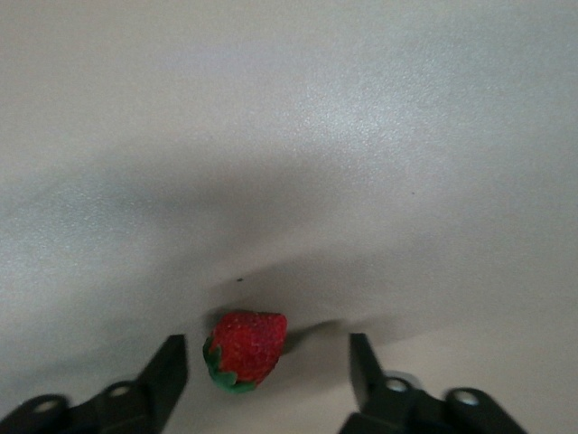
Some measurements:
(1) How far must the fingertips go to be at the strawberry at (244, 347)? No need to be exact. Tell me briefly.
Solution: The straight-line distance between the gripper tips and the strawberry at (244, 347) is 0.02 metres.
